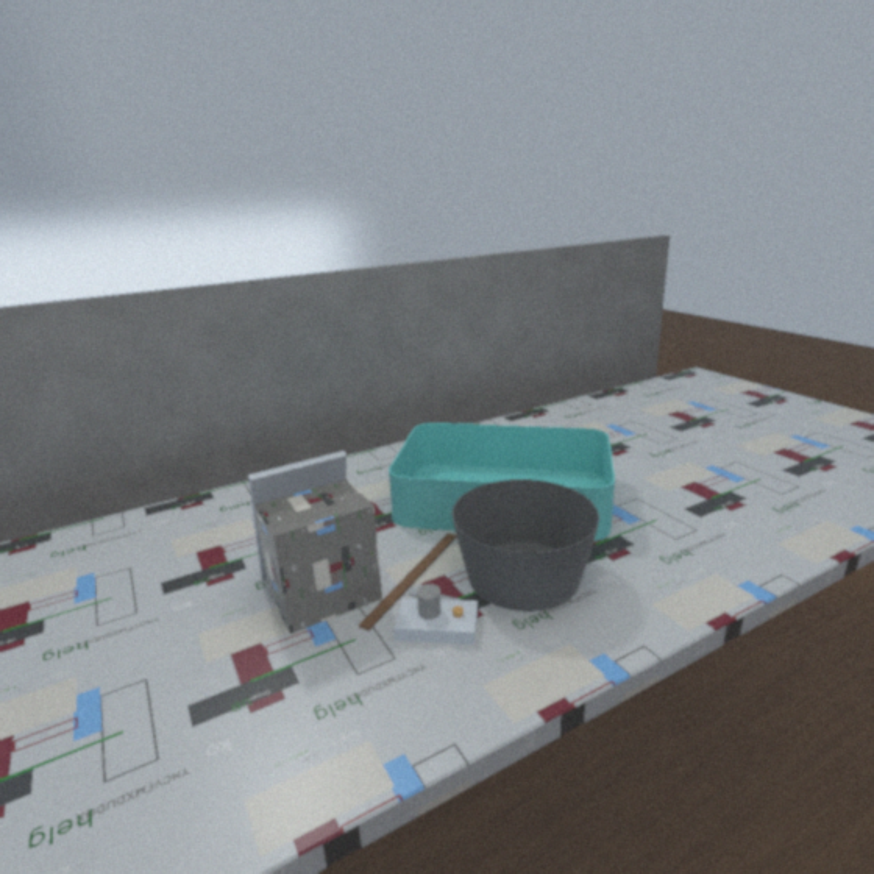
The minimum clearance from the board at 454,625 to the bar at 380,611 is 1.4 centimetres.
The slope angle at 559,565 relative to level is 80 deg.
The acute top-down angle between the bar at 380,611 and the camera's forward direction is 30 deg.
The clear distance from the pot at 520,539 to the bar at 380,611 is 4.2 centimetres.
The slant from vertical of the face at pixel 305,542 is 0 deg.
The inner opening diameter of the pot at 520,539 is 16.2 centimetres.
